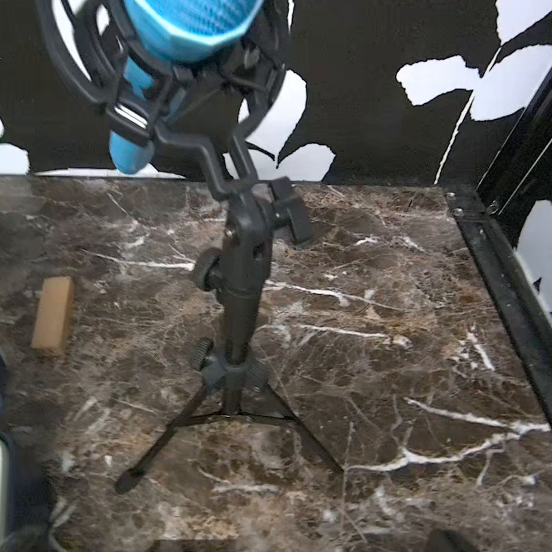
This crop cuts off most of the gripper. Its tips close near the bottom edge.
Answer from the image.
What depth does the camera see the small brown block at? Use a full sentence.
From the lens, the small brown block is about 0.359 m away.
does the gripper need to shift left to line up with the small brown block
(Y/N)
Y
